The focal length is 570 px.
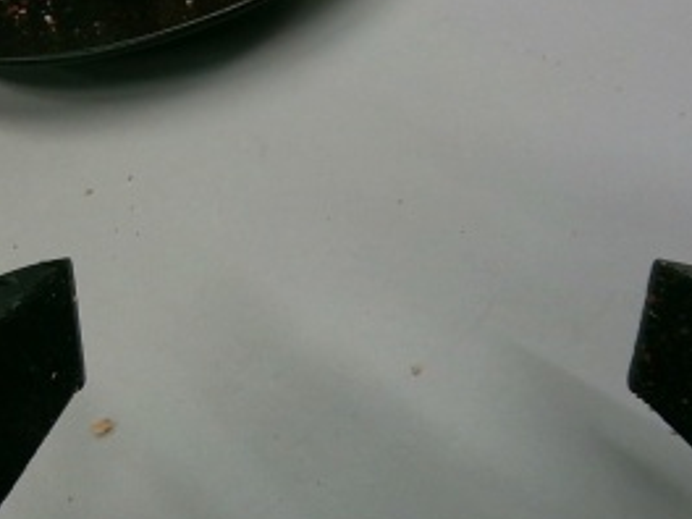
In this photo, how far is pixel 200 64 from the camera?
0.190 m

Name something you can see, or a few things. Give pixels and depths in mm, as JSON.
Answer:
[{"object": "plate", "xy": [114, 6], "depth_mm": 192}]

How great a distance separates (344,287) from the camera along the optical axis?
13.6 centimetres

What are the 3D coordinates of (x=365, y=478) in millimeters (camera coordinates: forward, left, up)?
(112, -4, -42)

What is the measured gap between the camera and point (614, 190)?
146mm

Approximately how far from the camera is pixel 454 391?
120mm

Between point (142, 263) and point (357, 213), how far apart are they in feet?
0.188

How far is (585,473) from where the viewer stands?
0.360 feet

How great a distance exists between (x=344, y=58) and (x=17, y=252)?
11.6 cm

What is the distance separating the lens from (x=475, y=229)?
0.143m

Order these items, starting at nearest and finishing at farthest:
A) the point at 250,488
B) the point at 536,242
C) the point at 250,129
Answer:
the point at 250,488 < the point at 536,242 < the point at 250,129

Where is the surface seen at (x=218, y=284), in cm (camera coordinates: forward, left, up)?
(13.9, 3.2, -0.6)

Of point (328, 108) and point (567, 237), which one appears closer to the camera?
point (567, 237)

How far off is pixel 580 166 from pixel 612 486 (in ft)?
0.260

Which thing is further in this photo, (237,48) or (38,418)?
(237,48)

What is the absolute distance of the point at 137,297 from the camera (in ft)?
0.456

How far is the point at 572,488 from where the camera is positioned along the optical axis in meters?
0.108

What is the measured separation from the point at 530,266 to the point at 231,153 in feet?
0.288
